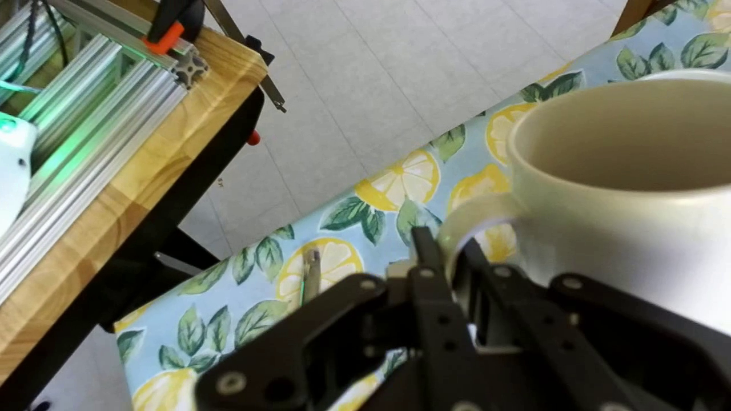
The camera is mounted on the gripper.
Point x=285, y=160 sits 131.1 centimeters from the camera.
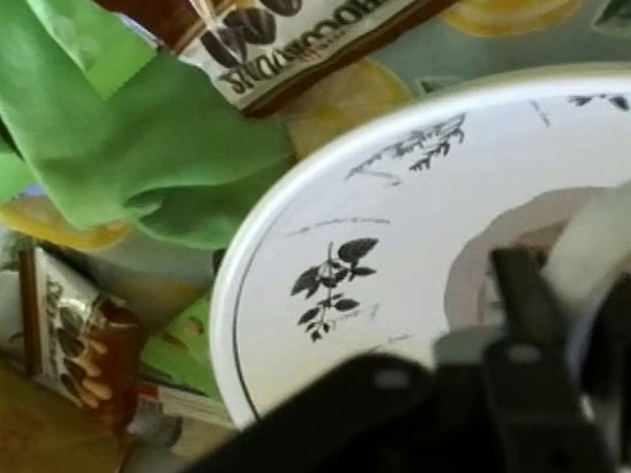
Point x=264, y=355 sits 41.7 centimeters from the camera.
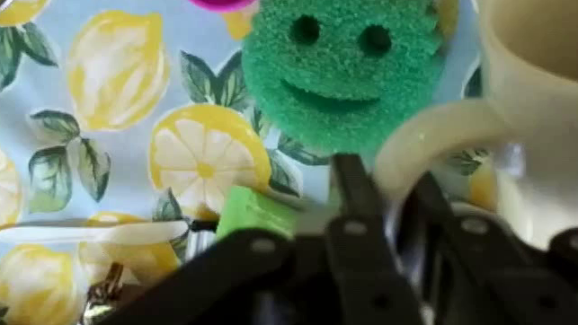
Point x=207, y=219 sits 41.0 centimeters from the camera.
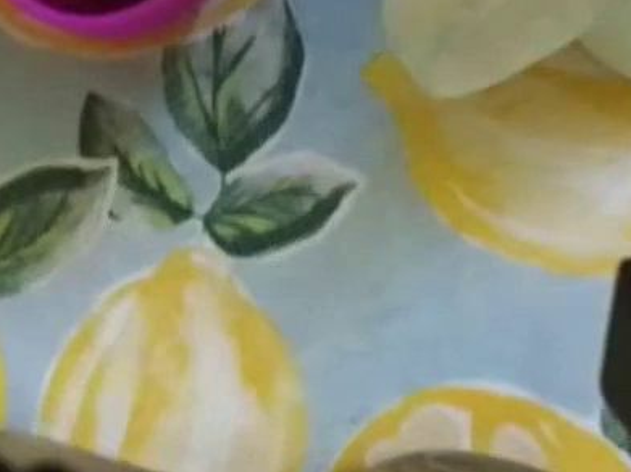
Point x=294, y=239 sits 27.4 centimeters from the camera.
